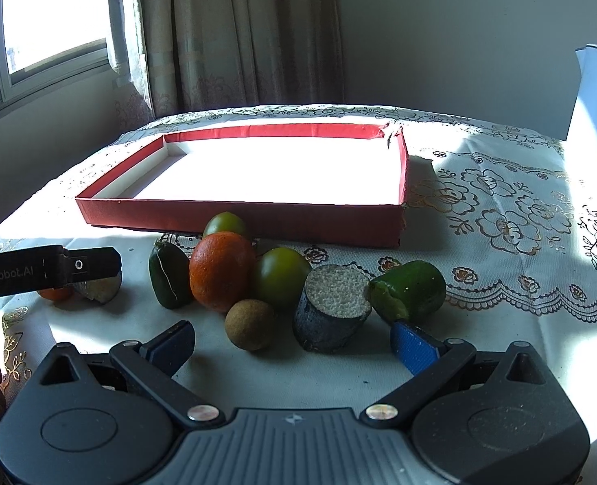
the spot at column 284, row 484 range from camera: 37 millimetres.
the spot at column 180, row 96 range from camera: 727 millimetres.
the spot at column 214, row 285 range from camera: 153 millimetres.
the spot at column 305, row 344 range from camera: 148 millimetres.
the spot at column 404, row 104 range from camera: 1116 millimetres.
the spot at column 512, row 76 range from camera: 800 millimetres.
